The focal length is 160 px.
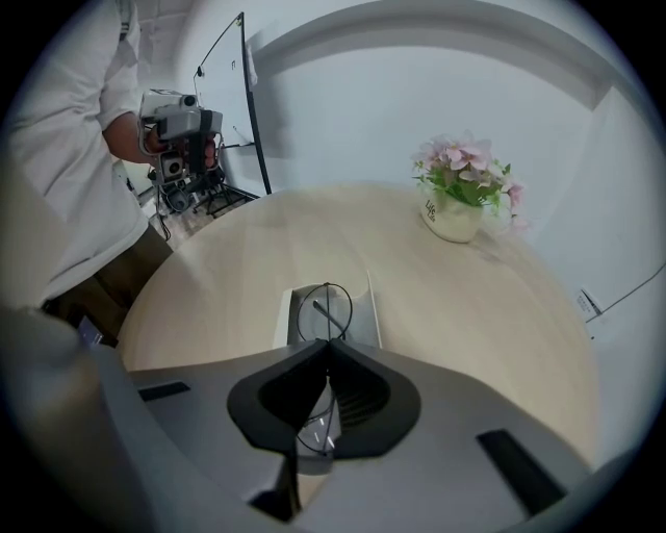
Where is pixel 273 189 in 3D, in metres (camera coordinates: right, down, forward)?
(-0.658, -0.802, 1.533)

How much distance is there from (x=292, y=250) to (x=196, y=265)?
0.555ft

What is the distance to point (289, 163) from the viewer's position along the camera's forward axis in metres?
1.16

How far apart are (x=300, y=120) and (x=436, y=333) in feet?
4.26

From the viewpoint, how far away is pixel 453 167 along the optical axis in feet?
0.53

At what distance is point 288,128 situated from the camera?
92.3 centimetres

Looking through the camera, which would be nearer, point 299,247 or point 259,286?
point 259,286

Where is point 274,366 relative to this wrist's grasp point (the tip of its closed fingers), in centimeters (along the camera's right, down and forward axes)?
(-2.4, -0.1, -3.7)

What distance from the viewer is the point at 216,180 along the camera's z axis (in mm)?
2009

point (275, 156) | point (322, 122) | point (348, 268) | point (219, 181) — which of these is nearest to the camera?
point (348, 268)

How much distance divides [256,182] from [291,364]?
2074 mm

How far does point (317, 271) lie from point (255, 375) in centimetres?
15.3

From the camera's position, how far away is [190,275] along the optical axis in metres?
0.20

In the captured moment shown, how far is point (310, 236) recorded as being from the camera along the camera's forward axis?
259 mm

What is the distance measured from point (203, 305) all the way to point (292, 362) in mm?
174

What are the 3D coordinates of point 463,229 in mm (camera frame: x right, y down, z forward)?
(234, -64, 237)

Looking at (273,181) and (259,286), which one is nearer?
(259,286)

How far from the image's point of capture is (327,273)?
8.13 inches

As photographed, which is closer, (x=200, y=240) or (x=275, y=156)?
(x=200, y=240)

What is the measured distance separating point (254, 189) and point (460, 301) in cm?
221.0

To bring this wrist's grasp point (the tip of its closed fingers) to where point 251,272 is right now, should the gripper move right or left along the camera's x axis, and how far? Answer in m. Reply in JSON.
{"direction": "left", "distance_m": 0.110}

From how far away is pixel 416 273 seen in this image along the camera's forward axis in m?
0.21

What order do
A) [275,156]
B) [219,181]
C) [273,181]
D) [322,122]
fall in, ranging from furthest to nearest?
[219,181] > [273,181] > [275,156] > [322,122]

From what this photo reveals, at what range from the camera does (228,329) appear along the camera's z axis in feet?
0.49

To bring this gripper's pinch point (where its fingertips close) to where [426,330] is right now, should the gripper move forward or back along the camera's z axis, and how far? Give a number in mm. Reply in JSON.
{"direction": "forward", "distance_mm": 46}

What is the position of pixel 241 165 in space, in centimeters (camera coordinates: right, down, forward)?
(-115.0, -123.9, 160.0)

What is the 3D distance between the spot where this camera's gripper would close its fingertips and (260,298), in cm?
11.0
